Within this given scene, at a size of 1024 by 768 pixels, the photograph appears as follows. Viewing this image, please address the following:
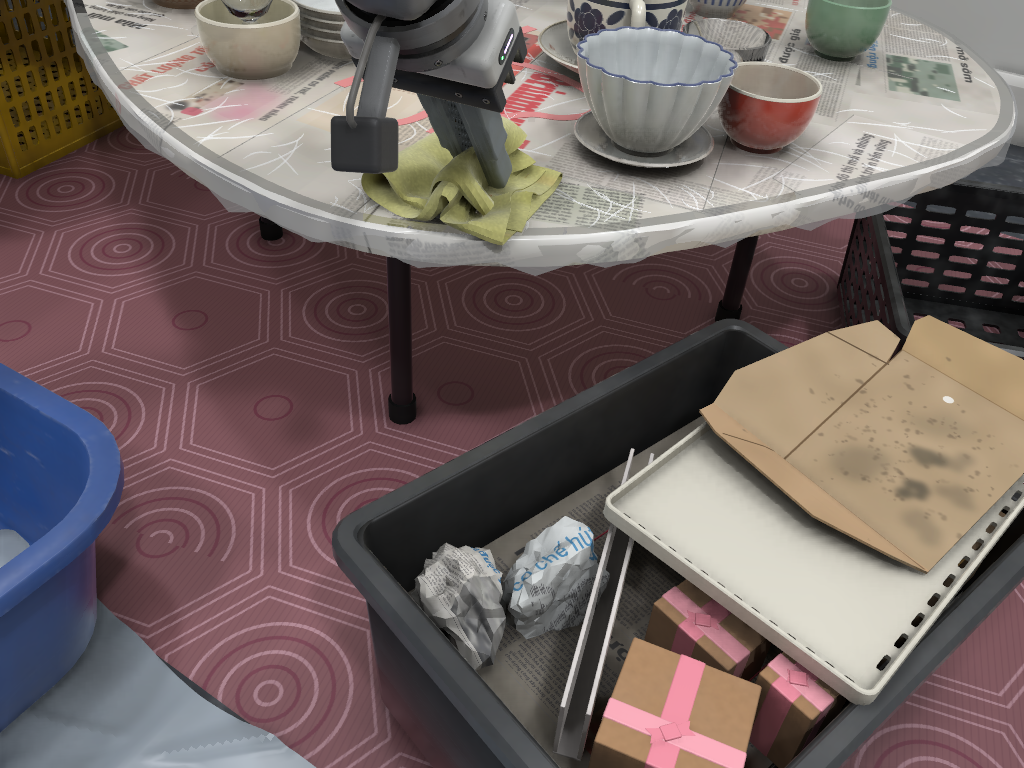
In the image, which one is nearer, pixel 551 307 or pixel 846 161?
pixel 846 161

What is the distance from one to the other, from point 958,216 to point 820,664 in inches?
27.58

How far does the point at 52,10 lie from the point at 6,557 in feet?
3.47

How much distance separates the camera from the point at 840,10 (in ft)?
2.47

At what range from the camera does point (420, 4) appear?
37.9 centimetres

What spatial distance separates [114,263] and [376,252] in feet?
1.97

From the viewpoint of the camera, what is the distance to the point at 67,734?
0.59 metres

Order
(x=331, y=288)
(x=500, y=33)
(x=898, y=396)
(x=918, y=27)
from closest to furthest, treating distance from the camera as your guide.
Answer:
(x=500, y=33) → (x=898, y=396) → (x=918, y=27) → (x=331, y=288)

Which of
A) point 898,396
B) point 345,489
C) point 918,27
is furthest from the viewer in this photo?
point 918,27

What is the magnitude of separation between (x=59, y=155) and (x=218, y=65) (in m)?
0.64

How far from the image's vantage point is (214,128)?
620mm

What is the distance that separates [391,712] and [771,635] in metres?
0.27

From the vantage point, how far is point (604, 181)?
593 mm

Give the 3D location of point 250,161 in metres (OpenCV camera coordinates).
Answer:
(-0.170, -0.145, 0.586)

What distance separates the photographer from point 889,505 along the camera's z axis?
55.2cm

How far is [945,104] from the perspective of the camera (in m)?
0.73

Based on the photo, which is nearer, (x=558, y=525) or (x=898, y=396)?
(x=558, y=525)

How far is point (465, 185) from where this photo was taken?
0.52 metres

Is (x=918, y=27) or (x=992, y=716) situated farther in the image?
(x=918, y=27)

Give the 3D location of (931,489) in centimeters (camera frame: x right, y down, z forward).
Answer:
(26.2, 6.6, 56.3)

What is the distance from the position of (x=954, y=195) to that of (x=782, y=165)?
453 millimetres

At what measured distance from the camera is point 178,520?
2.420ft

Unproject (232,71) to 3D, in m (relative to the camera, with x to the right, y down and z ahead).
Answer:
(-0.211, -0.236, 0.680)
